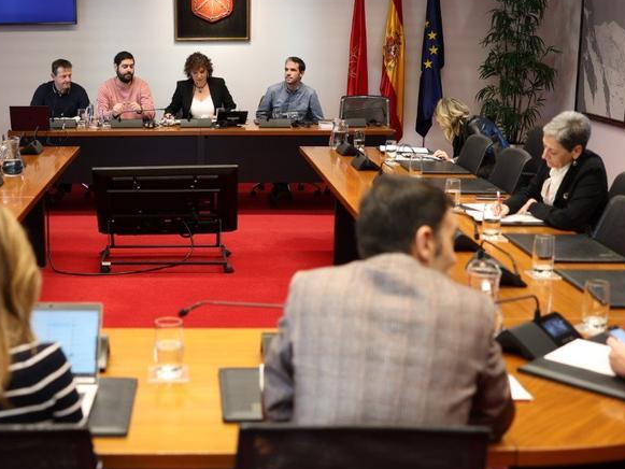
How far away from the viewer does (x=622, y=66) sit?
30.0 feet

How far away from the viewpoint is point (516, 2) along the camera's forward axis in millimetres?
10286

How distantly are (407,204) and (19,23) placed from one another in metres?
8.70

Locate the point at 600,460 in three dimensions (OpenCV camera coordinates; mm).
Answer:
(603, 478, 2239)

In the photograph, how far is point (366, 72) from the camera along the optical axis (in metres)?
10.6

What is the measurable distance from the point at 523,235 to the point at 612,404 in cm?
191

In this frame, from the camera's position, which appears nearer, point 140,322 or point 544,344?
point 544,344

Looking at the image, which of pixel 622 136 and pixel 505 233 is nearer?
pixel 505 233

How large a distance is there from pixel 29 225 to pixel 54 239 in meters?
1.34

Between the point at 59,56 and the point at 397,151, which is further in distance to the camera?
the point at 59,56

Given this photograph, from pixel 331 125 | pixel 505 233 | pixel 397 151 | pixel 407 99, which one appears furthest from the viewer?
pixel 407 99

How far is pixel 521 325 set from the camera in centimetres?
286

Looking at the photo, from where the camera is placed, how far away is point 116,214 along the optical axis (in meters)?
6.44

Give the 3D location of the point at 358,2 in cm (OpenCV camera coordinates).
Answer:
(44, -226, 1034)

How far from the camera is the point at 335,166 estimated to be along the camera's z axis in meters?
6.73

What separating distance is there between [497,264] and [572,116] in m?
1.88

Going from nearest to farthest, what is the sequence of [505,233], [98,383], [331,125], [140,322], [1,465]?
[1,465]
[98,383]
[505,233]
[140,322]
[331,125]

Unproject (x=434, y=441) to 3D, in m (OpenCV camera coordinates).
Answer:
(0.21, 0.35, 1.78)

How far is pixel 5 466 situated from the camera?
1740mm

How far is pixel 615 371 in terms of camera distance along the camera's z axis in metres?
2.60

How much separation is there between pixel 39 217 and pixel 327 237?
7.33ft

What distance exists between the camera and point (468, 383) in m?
2.02

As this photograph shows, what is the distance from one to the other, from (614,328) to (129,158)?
238 inches
